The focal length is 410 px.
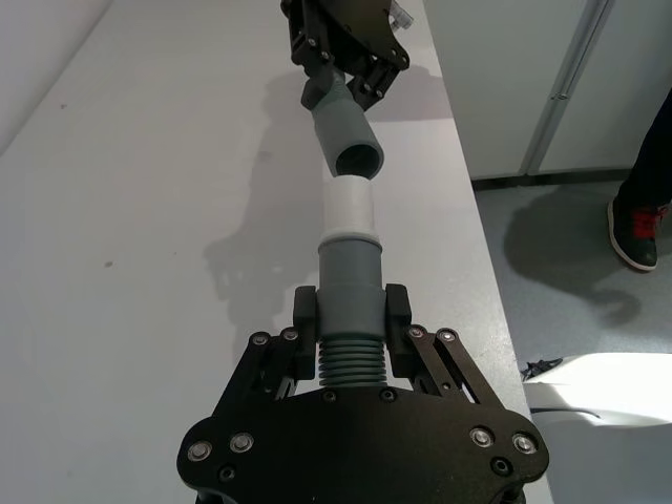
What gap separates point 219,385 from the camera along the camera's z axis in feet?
0.872

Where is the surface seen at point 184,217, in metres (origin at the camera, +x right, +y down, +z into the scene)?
(-0.132, -0.031, 0.361)

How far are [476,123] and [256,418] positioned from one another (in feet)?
4.307

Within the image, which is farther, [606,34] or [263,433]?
[606,34]

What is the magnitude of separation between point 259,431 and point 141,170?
354mm

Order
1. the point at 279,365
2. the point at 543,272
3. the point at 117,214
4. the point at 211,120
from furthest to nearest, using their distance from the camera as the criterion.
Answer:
the point at 543,272
the point at 211,120
the point at 117,214
the point at 279,365

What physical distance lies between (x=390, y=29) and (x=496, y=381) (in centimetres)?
25.2

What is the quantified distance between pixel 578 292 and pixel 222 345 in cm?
125.2

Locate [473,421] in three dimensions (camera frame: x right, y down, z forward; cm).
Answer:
(3.8, 4.7, 11.4)

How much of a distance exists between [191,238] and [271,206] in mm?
75

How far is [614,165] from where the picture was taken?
1.407 metres

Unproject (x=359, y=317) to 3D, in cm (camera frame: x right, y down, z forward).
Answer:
(1.0, 2.5, 16.1)

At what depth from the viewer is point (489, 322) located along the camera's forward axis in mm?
311

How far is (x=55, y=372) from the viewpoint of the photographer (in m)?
0.262

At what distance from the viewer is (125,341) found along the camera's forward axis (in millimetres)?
280

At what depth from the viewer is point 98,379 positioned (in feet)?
0.859

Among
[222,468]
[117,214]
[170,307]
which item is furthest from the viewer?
[117,214]

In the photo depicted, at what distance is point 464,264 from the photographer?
344mm

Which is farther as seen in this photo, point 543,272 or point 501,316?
point 543,272

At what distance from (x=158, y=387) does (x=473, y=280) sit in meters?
0.244

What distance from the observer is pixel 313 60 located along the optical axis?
23.7 centimetres

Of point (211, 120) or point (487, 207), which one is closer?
point (211, 120)

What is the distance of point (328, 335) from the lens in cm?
16.1
